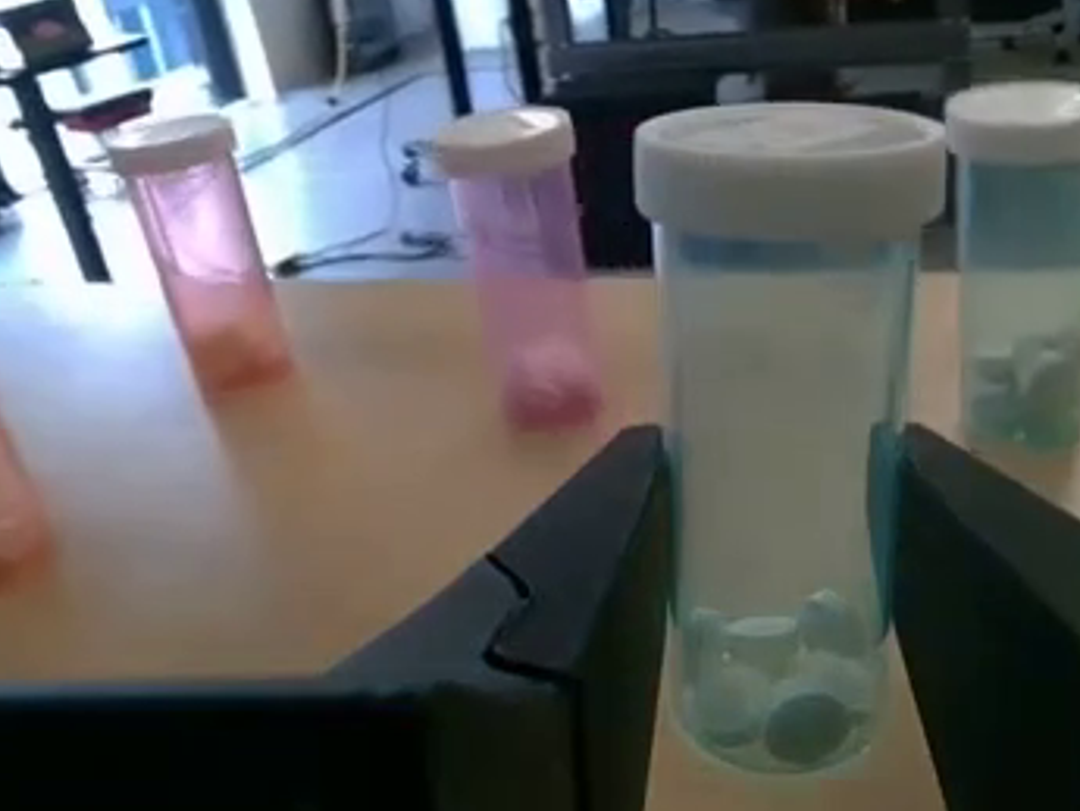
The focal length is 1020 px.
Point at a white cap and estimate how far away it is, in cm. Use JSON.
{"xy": [756, 170], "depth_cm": 8.5}
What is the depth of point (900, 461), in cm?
9.5
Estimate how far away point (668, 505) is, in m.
0.094
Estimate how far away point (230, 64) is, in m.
4.660
